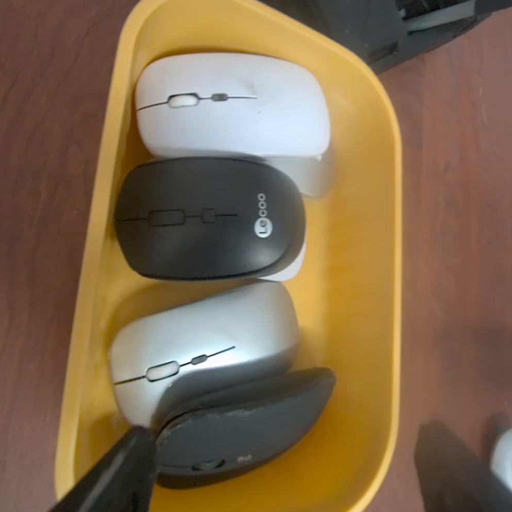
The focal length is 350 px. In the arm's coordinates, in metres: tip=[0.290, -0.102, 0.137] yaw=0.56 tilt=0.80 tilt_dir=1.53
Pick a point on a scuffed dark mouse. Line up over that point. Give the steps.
Scuffed dark mouse: pixel (262, 450)
Where the gripper would land: (193, 370)
Error right in the picture ≈ 0.034 m
Error up in the picture ≈ -0.039 m
Picture right, in the arm's axes = (cos(yaw), sin(yaw)) = (cos(0.56), sin(0.56)) = (0.847, 0.531)
Picture up, in the arm's axes = (-sin(yaw), cos(yaw)) = (-0.531, 0.847)
Move = error right · picture right + error up · picture up = 0.034 · (0.847, 0.531) + (-0.039) · (-0.531, 0.847) = (0.050, -0.015) m
New position = tip + move = (0.290, -0.102) + (0.050, -0.015) = (0.340, -0.117) m
Length of the move = √(0.050² + (-0.015)²) = 0.052 m
Lined up before the move (within 0.02 m)? 0.052 ≥ 0.02, so no
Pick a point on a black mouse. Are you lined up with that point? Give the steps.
Black mouse: pixel (208, 218)
Where the gripper would land: (193, 370)
Error right in the picture ≈ -0.004 m
Error up in the picture ≈ 0.069 m
Picture right, in the arm's axes = (cos(yaw), sin(yaw)) = (cos(0.56), sin(0.56)) = (0.847, 0.531)
Picture up, in the arm's axes = (-sin(yaw), cos(yaw)) = (-0.531, 0.847)
Move = error right · picture right + error up · picture up = -0.004 · (0.847, 0.531) + 0.069 · (-0.531, 0.847) = (-0.040, 0.056) m
New position = tip + move = (0.290, -0.102) + (-0.040, 0.056) = (0.250, -0.046) m
Length of the move = √((-0.040)² + 0.056²) = 0.069 m
Lined up (within 0.02 m)? 0.069 ≥ 0.02, so no
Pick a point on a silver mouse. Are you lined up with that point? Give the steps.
Silver mouse: pixel (208, 331)
Where the gripper would land: (193, 370)
Error right in the picture ≈ 0.008 m
Error up in the picture ≈ 0.018 m
Picture right, in the arm's axes = (cos(yaw), sin(yaw)) = (cos(0.56), sin(0.56)) = (0.847, 0.531)
Picture up, in the arm's axes = (-sin(yaw), cos(yaw)) = (-0.531, 0.847)
Move = error right · picture right + error up · picture up = 0.008 · (0.847, 0.531) + 0.018 · (-0.531, 0.847) = (-0.003, 0.019) m
New position = tip + move = (0.290, -0.102) + (-0.003, 0.019) = (0.287, -0.083) m
Length of the move = √((-0.003)² + 0.019²) = 0.019 m
Lined up (within 0.02 m)? 0.019 < 0.02, so yes
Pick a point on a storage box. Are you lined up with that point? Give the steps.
Storage box: pixel (365, 267)
Where the gripper would land: (193, 370)
Error right in the picture ≈ 0.105 m
Error up in the picture ≈ 0.052 m
Picture right, in the arm's axes = (cos(yaw), sin(yaw)) = (cos(0.56), sin(0.56)) = (0.847, 0.531)
Picture up, in the arm's axes = (-sin(yaw), cos(yaw)) = (-0.531, 0.847)
Move = error right · picture right + error up · picture up = 0.105 · (0.847, 0.531) + 0.052 · (-0.531, 0.847) = (0.061, 0.100) m
New position = tip + move = (0.290, -0.102) + (0.061, 0.100) = (0.351, -0.002) m
Length of the move = √(0.061² + 0.100²) = 0.117 m
Lined up (within 0.02 m)? 0.117 ≥ 0.02, so no
